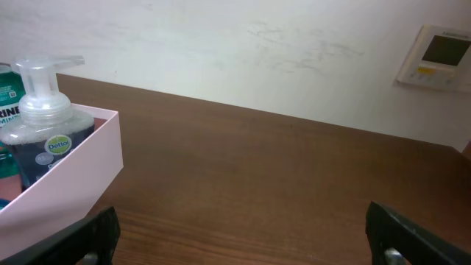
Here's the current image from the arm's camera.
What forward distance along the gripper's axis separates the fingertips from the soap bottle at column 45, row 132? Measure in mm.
Approx. 142 mm
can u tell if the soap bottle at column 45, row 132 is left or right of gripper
Left
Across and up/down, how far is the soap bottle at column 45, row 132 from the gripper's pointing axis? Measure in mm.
189 mm to the left, 28 mm down
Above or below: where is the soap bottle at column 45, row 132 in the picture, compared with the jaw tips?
Above
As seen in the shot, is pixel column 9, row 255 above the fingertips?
No
